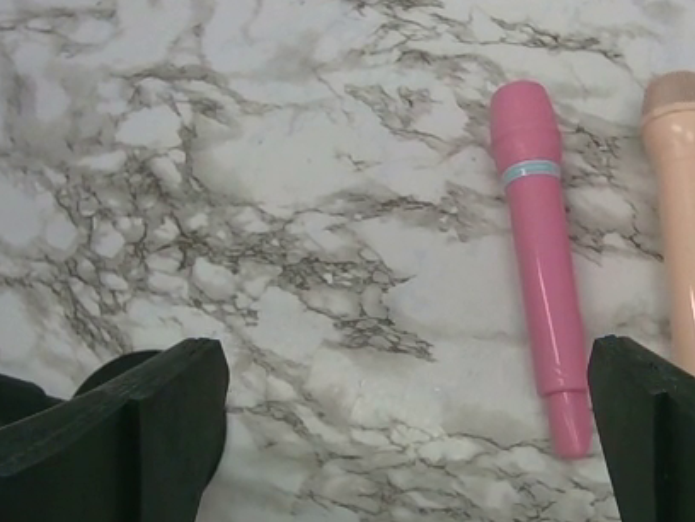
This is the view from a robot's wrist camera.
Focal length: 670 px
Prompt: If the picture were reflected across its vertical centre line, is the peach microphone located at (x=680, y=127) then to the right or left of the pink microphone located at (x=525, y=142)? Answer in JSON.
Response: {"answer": "left"}

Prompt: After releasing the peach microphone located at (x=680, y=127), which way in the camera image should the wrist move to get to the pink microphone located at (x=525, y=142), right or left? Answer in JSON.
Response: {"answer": "left"}

